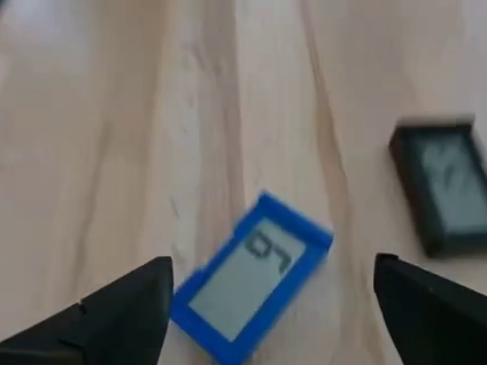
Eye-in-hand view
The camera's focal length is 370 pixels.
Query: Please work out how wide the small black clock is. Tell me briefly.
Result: I'd put it at 3.6 centimetres.
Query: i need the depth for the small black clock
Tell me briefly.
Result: Roughly 14.8 centimetres.
